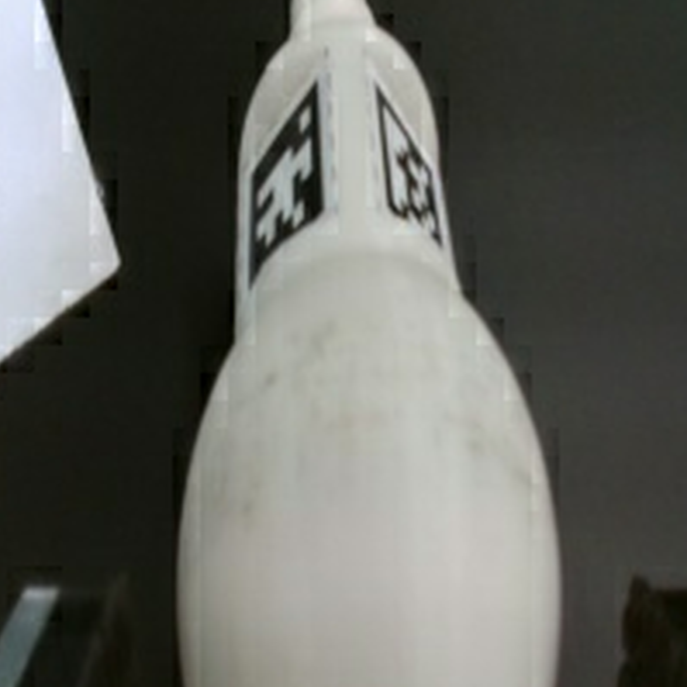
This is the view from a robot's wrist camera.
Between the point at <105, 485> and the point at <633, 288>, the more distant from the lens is the point at <633, 288>.
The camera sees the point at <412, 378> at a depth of 7.1cm.
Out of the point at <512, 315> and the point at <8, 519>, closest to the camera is the point at <8, 519>.
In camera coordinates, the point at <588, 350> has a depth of 14.5cm.
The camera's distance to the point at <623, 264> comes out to 15.3cm.
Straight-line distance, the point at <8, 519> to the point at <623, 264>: 16.0cm.
